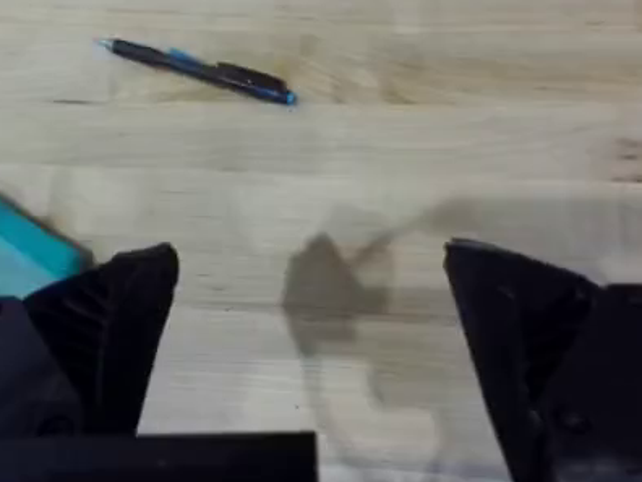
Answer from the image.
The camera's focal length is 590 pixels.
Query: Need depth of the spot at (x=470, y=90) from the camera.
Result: 366mm
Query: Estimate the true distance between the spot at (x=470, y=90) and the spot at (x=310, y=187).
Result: 116mm
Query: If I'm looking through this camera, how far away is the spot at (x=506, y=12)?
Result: 364mm
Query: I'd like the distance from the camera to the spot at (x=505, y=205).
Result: 361mm
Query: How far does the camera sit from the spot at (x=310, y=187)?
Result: 378mm
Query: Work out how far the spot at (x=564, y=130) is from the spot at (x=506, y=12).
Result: 82mm
